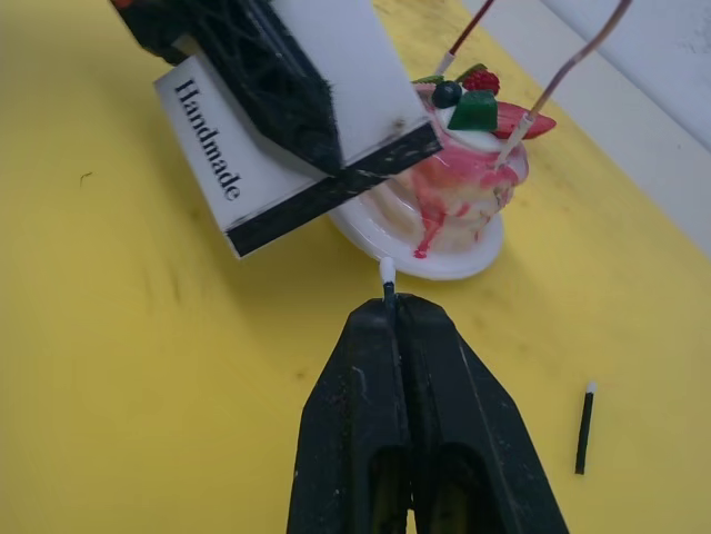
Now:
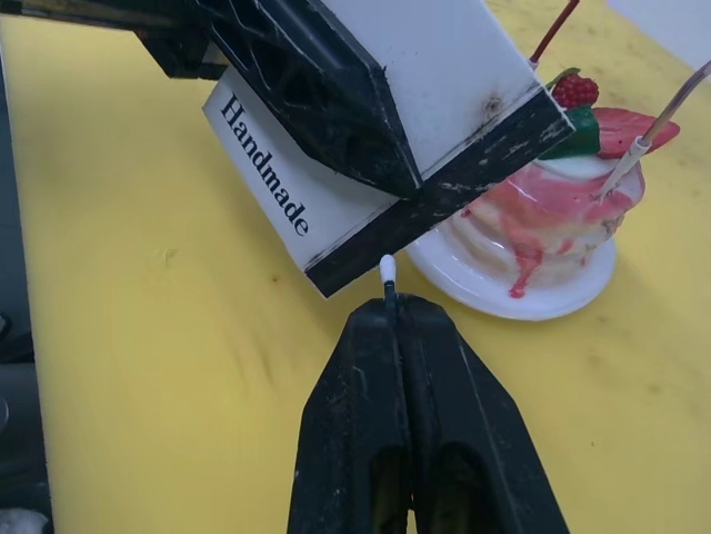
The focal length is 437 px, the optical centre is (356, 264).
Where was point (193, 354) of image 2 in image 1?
[98, 268]
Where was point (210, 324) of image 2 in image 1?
[120, 244]
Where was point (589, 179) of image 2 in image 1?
[486, 152]
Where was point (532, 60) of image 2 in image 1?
[450, 52]
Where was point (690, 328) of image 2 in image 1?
[556, 307]
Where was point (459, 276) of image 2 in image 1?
[370, 233]
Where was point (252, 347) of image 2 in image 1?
[163, 270]
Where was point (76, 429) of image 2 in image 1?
out of view
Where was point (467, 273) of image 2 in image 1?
[377, 231]
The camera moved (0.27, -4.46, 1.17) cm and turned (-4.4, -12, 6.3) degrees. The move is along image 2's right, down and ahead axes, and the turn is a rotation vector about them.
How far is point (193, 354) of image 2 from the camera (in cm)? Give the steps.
In image 1: (98, 268)
Lens distortion: small
Without the rotation = (98, 268) rotated by (4.4, 12, -6.3) degrees = (209, 257)
Parallax in y = 257 − 354 = -97 px
Pixels from centre = 257 − 264 = -7 px
Depth = (focal length × move down − pixels from centre × move ahead) / parallax = (437 × (-4.46) − (-7) × 1.17) / (-97) = (-1949.02 − (-8.19)) / (-97) = -1940.83 / (-97) = 20.0 cm
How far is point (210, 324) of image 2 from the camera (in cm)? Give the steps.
In image 1: (120, 244)
Lens distortion: small
Without the rotation = (120, 244) rotated by (4.4, 12, -6.3) degrees = (224, 232)
Parallax in y = 232 − 324 = -92 px
Pixels from centre = 232 − 264 = -32 px
Depth = (focal length × move down − pixels from centre × move ahead) / parallax = (437 × (-4.46) − (-32) × 1.17) / (-92) = (-1949.02 − (-37.44)) / (-92) = -1911.58 / (-92) = 20.8 cm
